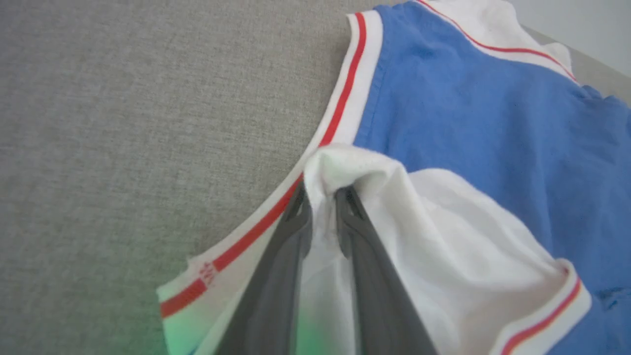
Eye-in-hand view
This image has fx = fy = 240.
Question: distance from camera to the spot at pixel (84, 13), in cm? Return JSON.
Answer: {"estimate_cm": 11.5}

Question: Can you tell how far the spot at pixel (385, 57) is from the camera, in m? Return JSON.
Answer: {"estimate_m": 0.137}

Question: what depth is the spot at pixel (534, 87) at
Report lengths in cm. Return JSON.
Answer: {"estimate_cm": 15.7}

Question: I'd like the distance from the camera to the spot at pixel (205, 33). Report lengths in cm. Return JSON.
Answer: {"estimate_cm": 12.7}

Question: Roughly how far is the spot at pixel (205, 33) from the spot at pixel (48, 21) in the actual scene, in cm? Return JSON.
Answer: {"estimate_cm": 7.4}

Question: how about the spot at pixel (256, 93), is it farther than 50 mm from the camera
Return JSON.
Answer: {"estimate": true}

